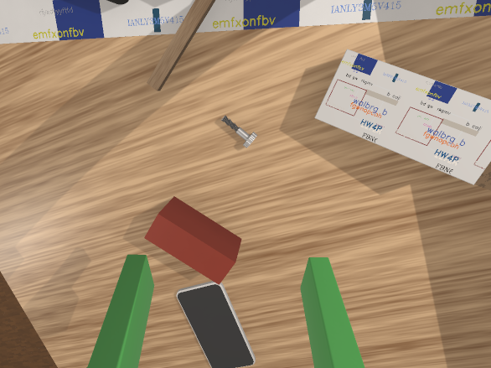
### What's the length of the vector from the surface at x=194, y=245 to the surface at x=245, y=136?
0.136 m.

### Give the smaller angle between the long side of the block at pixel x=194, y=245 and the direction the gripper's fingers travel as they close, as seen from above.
31 deg.

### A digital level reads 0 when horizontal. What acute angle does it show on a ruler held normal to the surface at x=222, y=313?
90 deg.

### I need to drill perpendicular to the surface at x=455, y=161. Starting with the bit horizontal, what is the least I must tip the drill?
77 deg.

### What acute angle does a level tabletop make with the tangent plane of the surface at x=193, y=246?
0 deg.

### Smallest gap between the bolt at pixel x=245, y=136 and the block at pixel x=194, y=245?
0.107 m.

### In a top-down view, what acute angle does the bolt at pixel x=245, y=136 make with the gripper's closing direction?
38 deg.

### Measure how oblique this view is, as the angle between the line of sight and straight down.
19 deg.

